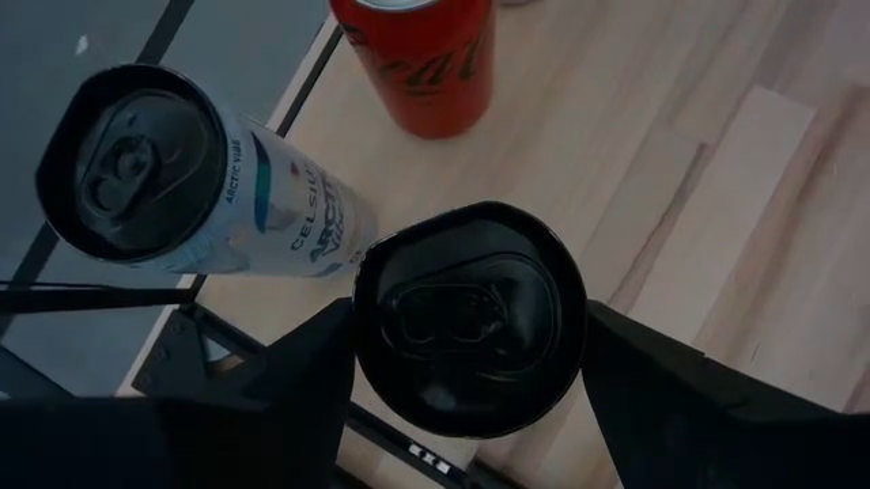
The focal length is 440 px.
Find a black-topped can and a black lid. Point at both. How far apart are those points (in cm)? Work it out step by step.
Black-topped can: at (180, 192), depth ≈ 11.5 cm
Black lid: at (131, 170), depth ≈ 11.6 cm
Gap across the image ≈ 1.5 cm
Depth gap = 11.6 − 11.5 = 0.1 cm
Straight-line distance = √(gap across the image² + depth gap²) = √(1.5² + 0.1²) = 1.5 cm
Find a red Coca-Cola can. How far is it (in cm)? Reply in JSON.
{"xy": [422, 40], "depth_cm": 15.6}
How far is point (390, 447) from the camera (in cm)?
27.0
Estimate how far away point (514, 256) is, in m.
0.102
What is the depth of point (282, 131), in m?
0.304
